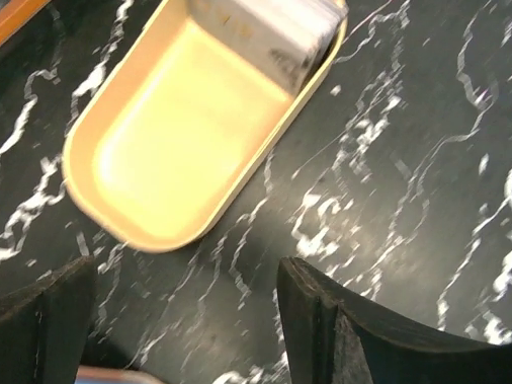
**Question:** Compute the distance along the gripper's forward axis from the finger tips to the tan tray seen at (x=159, y=158). [centimetres] Digits only.
**Answer:** 12.4

**Question:** Relative to where the hand is now, is the tan tray seen at (x=159, y=158) left or right?
**Answer:** left

